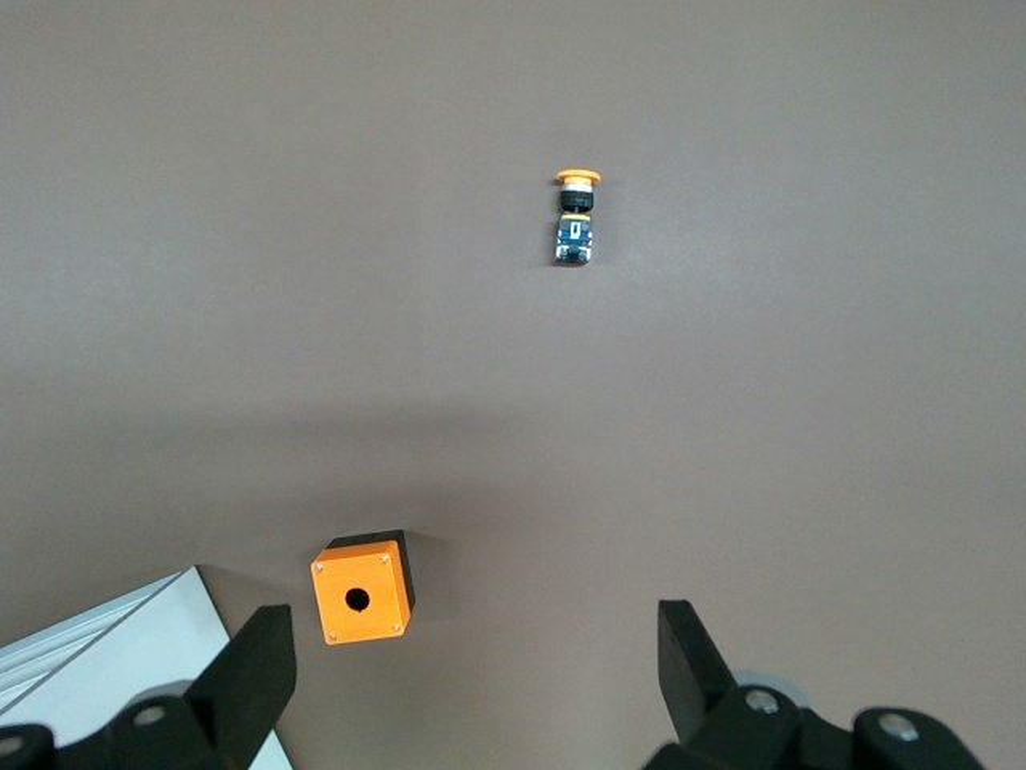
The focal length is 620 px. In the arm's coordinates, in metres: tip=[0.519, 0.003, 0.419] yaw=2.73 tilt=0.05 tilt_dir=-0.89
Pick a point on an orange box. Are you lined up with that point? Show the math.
Orange box: at (361, 573)
Going straight down, the gripper lands at: (521, 408)
Error right in the picture ≈ -0.139 m
Error up in the picture ≈ -0.138 m
Picture right, in the arm's axes = (cos(yaw), sin(yaw)) = (cos(2.73), sin(2.73)) = (-0.916, 0.400)
Picture up, in the arm's axes = (-sin(yaw), cos(yaw)) = (-0.400, -0.916)
Move = error right × picture right + error up × picture up = -0.139 × (-0.916, 0.400) + (-0.138) × (-0.400, -0.916) = (0.183, 0.071) m
Target = tip + move = (0.519, 0.003) + (0.183, 0.071) = (0.702, 0.074) m
Length of the move = √(0.183² + 0.071²) = 0.196 m
Lined up (within 0.02 m)? 0.196 ≥ 0.02, so no
